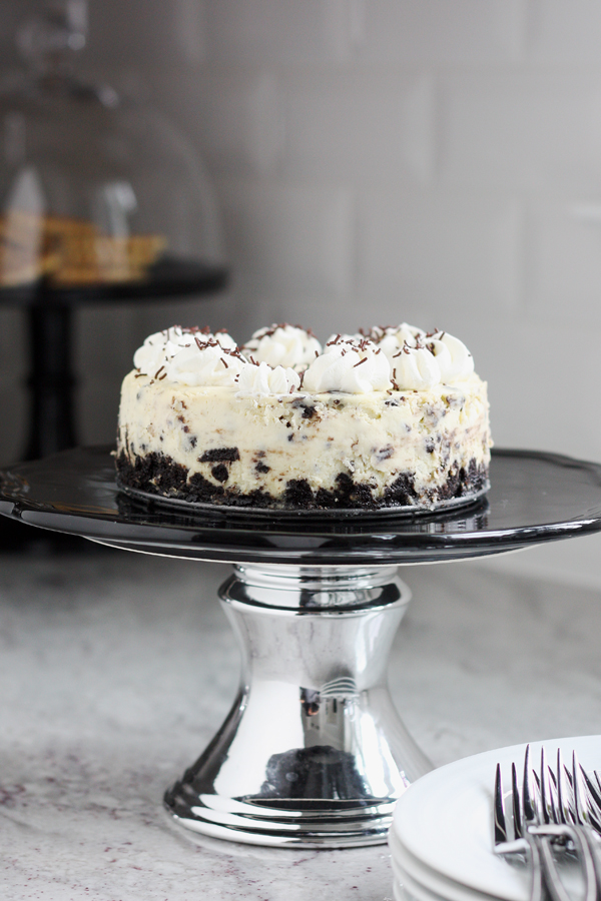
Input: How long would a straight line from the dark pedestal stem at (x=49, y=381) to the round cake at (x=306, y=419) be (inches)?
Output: 22.0 in
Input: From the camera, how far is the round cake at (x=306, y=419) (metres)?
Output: 0.689 m
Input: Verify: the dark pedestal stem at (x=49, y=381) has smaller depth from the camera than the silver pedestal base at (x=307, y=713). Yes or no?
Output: no
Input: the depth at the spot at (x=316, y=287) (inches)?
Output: 48.7 in
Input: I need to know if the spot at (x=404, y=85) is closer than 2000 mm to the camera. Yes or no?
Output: yes
